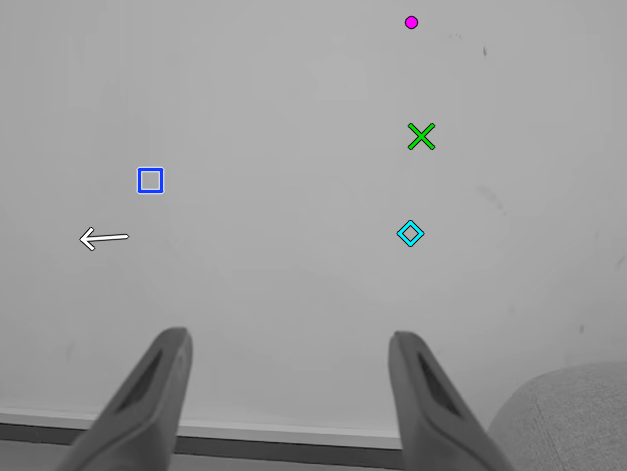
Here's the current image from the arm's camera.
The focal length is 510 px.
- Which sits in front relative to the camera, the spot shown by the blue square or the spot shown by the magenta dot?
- The spot shown by the magenta dot
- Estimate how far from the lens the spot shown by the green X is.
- 24 inches
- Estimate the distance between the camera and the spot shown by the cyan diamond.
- 26 inches
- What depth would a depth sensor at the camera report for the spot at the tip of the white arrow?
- 28 inches
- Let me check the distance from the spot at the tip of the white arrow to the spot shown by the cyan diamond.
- 18 inches
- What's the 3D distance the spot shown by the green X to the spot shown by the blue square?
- 14 inches
